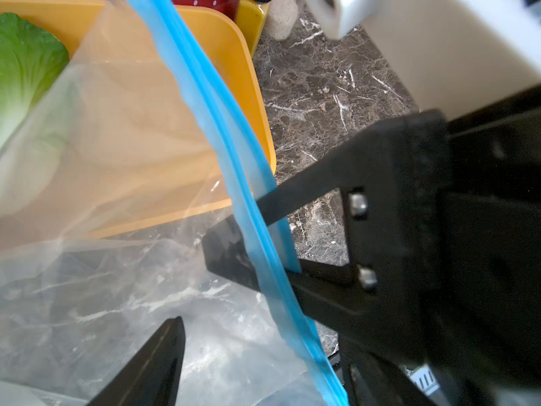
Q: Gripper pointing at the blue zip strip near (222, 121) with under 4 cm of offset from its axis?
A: No.
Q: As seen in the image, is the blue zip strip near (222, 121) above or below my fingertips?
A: Above.
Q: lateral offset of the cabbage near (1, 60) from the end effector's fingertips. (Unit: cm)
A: Left 23.4 cm.
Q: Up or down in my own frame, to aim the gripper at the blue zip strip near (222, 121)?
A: Up.
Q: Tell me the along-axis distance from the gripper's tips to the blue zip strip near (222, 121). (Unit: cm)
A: Around 2.0 cm.
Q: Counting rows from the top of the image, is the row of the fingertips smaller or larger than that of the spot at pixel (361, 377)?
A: Smaller.
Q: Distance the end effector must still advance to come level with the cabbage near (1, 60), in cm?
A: Around 17.6 cm.
